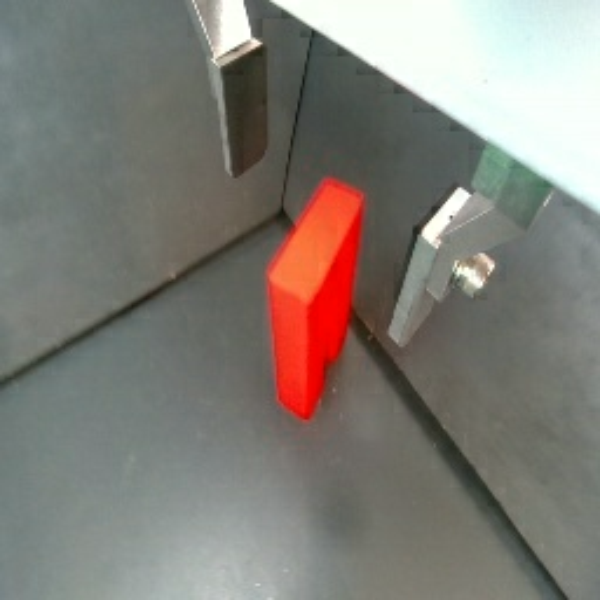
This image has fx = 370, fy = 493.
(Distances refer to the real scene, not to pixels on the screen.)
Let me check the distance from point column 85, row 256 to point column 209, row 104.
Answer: Estimated: 0.132 meters.
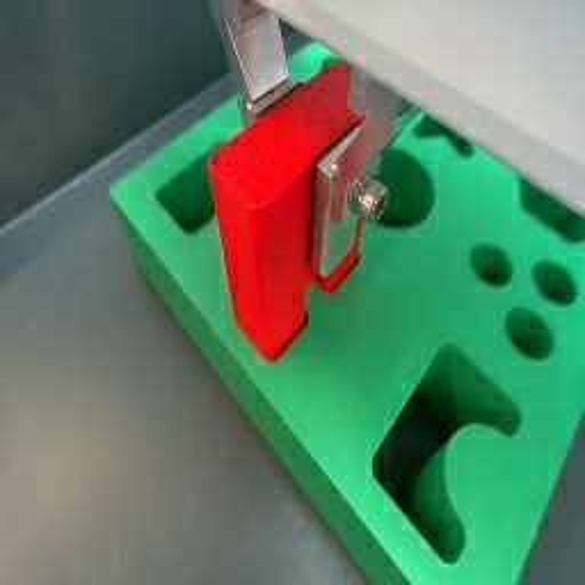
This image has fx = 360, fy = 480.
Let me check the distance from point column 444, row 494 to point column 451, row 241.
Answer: Estimated: 0.097 meters.
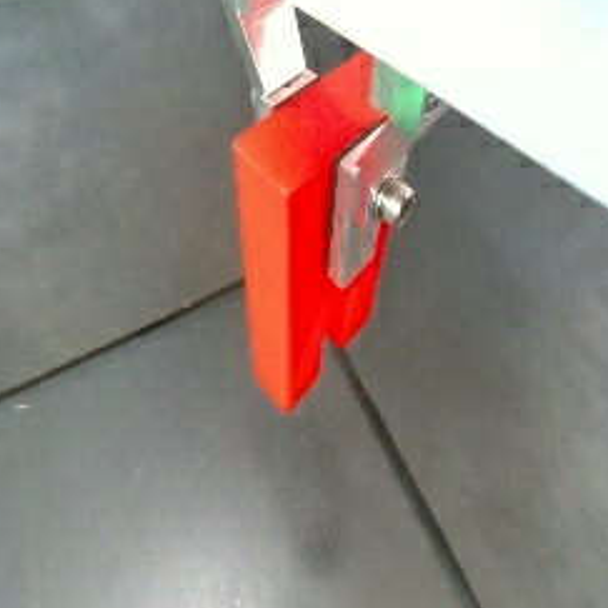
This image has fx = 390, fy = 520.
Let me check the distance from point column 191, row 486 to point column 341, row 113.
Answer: Estimated: 0.229 meters.
